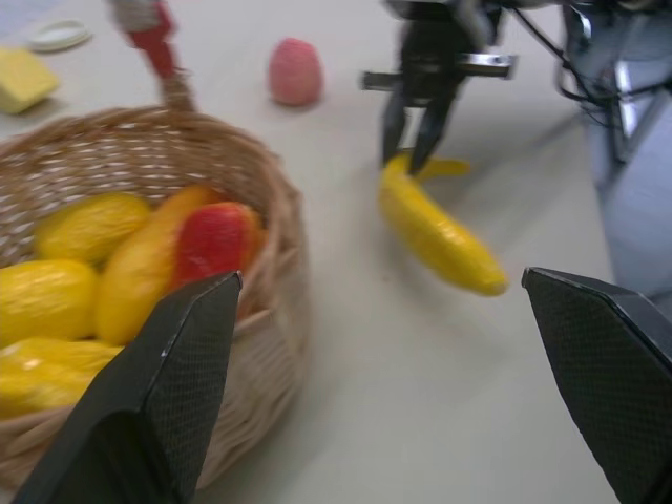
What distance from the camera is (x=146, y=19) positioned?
0.206 metres

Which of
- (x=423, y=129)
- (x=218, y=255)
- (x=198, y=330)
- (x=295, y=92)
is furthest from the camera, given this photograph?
(x=295, y=92)

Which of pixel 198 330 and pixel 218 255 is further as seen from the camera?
pixel 218 255

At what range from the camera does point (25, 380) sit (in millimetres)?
189

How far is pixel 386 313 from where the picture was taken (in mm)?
257

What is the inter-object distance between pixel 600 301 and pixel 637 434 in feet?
0.071

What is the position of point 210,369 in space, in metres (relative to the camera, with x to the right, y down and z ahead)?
(-0.024, 0.022, 0.078)

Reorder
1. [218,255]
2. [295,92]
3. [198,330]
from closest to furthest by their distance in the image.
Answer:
[198,330] < [218,255] < [295,92]

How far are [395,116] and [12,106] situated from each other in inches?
17.47

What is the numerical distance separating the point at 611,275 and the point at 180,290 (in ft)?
0.951

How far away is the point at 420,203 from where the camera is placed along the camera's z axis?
0.892ft

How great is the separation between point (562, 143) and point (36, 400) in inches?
16.69

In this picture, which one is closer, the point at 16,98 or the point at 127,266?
the point at 127,266

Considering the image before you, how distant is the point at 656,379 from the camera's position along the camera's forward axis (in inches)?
2.38

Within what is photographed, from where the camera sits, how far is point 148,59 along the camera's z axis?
221 millimetres

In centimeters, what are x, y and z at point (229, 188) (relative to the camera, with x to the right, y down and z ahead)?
(-7.0, -4.3, 27.4)

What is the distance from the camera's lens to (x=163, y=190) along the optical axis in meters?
0.286

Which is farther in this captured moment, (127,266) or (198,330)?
(127,266)

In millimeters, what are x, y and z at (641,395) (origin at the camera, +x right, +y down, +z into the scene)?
(48, 22, 64)

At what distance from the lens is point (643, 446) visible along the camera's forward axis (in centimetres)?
6.3

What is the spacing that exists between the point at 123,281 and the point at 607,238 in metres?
0.329

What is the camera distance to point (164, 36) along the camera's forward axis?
0.213 meters

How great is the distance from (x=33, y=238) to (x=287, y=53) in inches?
11.25
